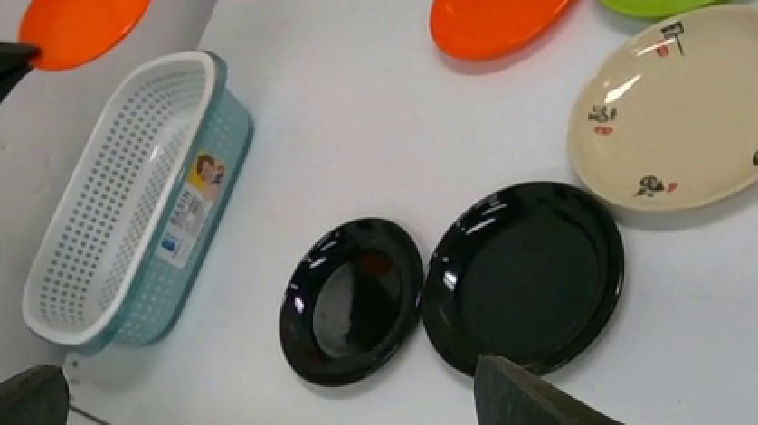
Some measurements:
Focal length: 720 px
Q1. Someone wants to drag the black plate at (527, 273) to the beige plate at (708, 98). Do they drag it right or left in the picture?
1: right 2: left
A1. 1

Q2. To head to the beige plate at (708, 98), should the black plate at (527, 273) move down or up in the image?
1: down 2: up
A2. 2

Q3. Is advancing the gripper 10 centimeters enough to take its fingertips past the beige plate at (708, 98)?
1: No 2: Yes
A3. 1

Q4. Would 20 centimeters of travel straight ahead put the fingertips further forward than the black plate at (527, 273)?
1: Yes 2: No
A4. 2

